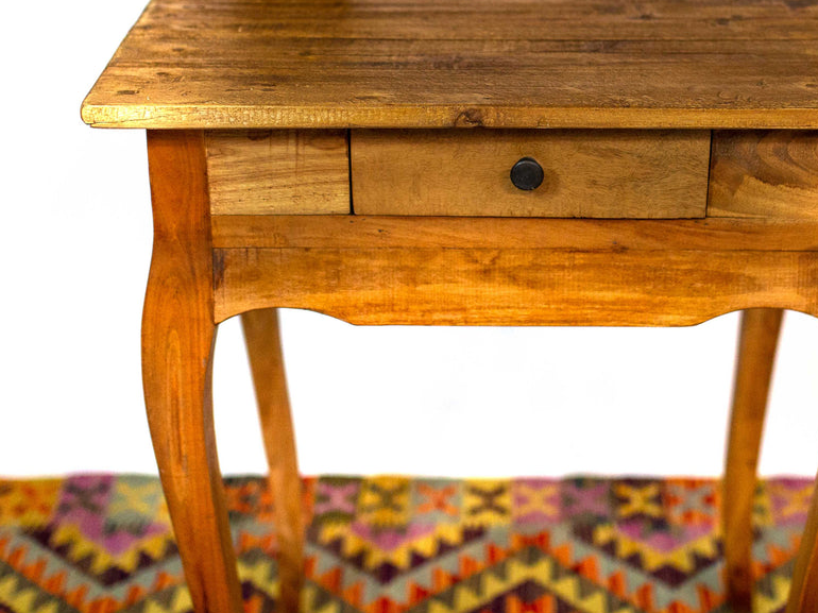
<question>Depth to the drawer front at pixel column 558, row 157, please.</question>
<answer>The drawer front at pixel column 558, row 157 sits about 1.6 m away.</answer>
<question>Depth to the wooden tabletop at pixel column 528, row 45, please.</question>
<answer>Approximately 1.7 m.</answer>
<question>how much further back is the point at column 816, row 345 compared to the point at column 498, row 270</question>
<answer>That's about 0.7 m.</answer>
<question>Check: the point at column 511, row 224 nearer than 1 m to camera? Answer yes or no.</question>
<answer>no</answer>
<question>The point at column 521, row 415 is less than 1 m from camera, true? Answer yes or no.</question>
<answer>no</answer>
